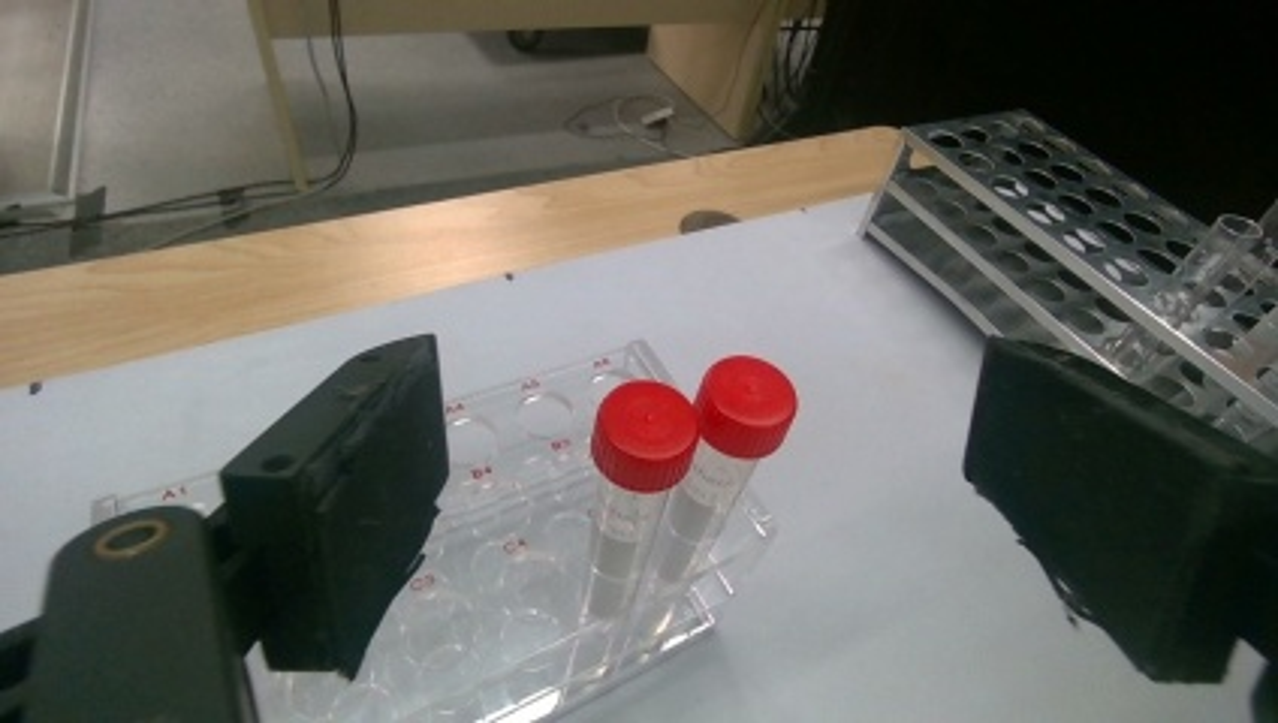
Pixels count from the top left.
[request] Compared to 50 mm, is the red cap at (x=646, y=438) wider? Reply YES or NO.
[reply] NO
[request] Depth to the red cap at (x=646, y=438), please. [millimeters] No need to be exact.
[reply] That's 126 mm.
